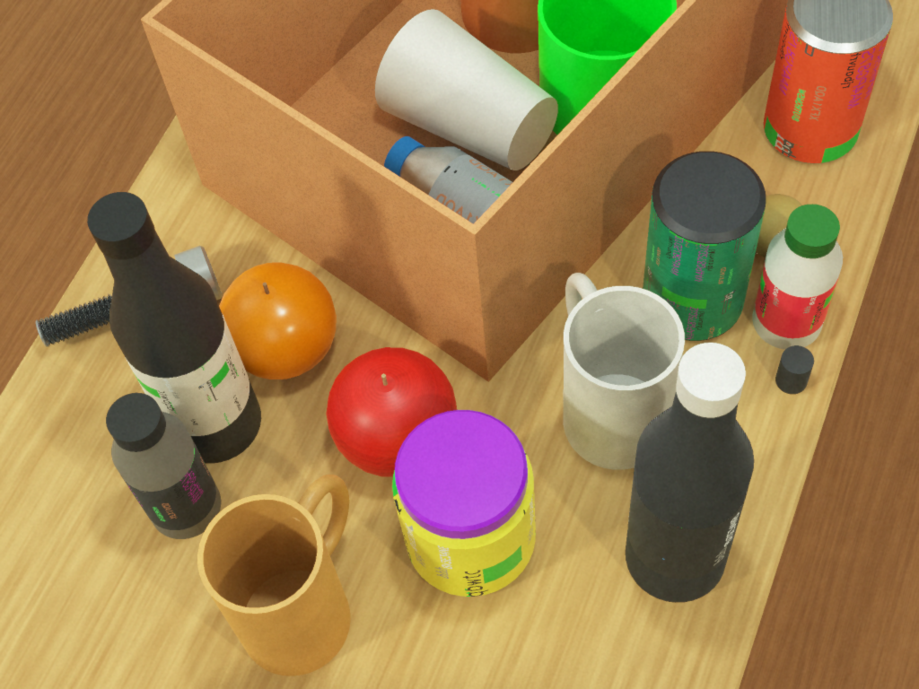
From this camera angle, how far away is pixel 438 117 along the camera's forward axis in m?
0.95

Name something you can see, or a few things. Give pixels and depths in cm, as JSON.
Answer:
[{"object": "cap", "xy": [794, 370], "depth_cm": 86.7}, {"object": "jar", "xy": [466, 502], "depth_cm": 75.6}]

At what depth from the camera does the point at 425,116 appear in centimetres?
95.5

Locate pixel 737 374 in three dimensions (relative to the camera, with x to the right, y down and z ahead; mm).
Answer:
(126, 14, 639)

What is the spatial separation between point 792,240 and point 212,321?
1.105ft

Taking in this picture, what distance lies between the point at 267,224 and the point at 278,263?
0.08m

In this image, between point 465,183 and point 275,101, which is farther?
point 465,183

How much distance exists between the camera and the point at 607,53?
1.03m

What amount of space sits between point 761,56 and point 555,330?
254 mm

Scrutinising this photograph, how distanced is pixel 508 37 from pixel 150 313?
0.40m

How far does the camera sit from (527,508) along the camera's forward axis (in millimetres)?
773

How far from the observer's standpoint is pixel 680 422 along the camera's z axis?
667 mm

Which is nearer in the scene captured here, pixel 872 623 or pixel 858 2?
pixel 858 2

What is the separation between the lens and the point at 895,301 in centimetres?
183.0

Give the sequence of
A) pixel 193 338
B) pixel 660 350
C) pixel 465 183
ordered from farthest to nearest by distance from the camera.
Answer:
pixel 465 183, pixel 660 350, pixel 193 338

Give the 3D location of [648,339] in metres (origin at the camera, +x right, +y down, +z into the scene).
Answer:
(0.114, -0.003, 0.849)

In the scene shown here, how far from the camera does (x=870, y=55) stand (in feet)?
2.88

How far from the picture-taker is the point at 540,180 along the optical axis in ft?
2.60
